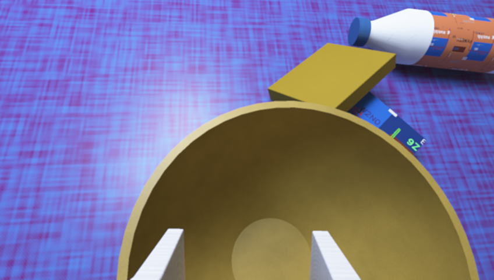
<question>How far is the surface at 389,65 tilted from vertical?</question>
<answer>About 34°</answer>
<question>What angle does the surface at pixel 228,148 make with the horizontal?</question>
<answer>About 69°</answer>
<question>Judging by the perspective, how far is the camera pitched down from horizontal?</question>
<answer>About 66°</answer>
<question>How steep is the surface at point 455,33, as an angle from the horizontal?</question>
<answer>About 28°</answer>
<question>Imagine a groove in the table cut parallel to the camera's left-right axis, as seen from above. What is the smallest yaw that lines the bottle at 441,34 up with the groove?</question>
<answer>About 2°</answer>
